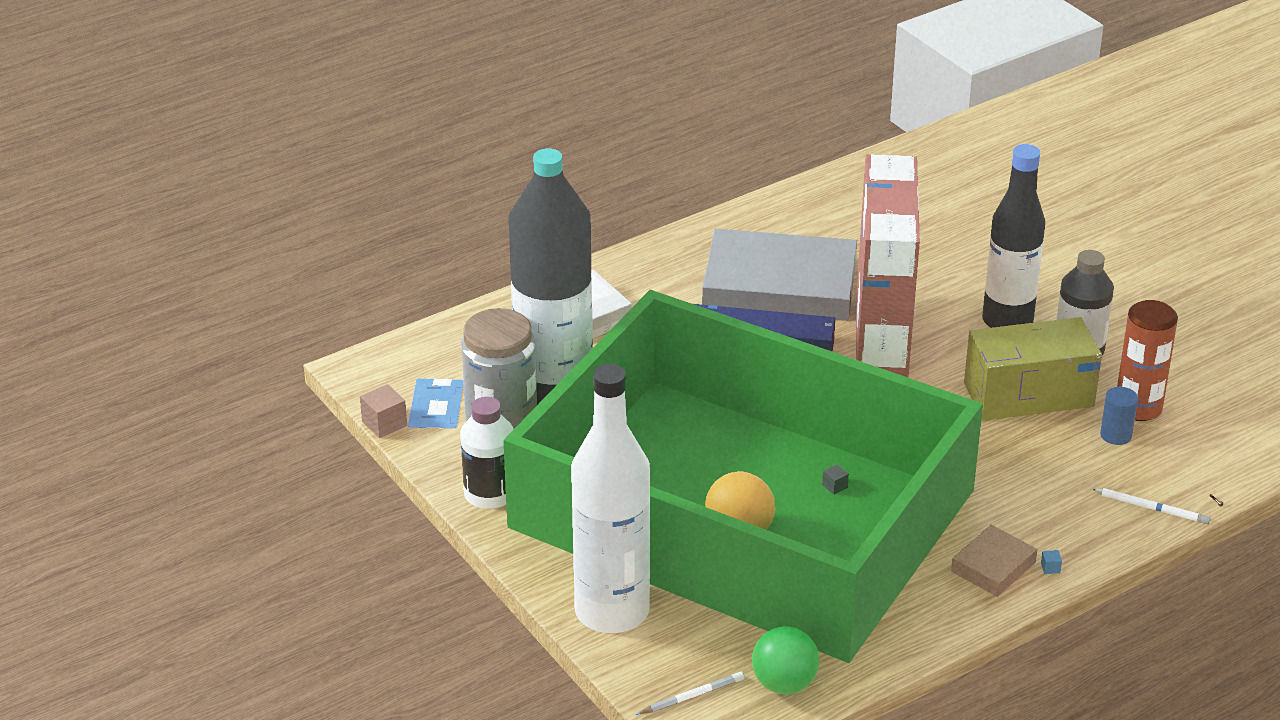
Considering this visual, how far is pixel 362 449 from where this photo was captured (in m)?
3.829

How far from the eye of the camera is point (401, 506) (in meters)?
3.724

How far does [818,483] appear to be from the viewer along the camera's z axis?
2649 mm

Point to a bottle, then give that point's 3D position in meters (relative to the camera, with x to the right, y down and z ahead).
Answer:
[552, 270], at (-0.093, -0.095, 2.629)

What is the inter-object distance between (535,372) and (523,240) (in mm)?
154

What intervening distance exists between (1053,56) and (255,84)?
148.9 centimetres

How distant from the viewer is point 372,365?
2816mm

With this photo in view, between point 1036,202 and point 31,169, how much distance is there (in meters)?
2.280

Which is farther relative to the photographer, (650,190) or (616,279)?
(650,190)

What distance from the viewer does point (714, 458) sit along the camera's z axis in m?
2.682

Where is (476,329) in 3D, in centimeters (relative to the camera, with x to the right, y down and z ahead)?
(-17.5, -3.3, 264.5)

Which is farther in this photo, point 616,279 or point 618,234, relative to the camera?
point 618,234

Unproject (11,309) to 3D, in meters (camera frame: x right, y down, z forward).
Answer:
(-1.047, -0.084, 4.116)

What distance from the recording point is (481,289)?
4.158 meters

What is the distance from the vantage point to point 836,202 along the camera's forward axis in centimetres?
307.3

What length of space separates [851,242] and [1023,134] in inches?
14.84

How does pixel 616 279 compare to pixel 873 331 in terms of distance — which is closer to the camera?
pixel 873 331

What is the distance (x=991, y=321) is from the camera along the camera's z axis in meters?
2.865
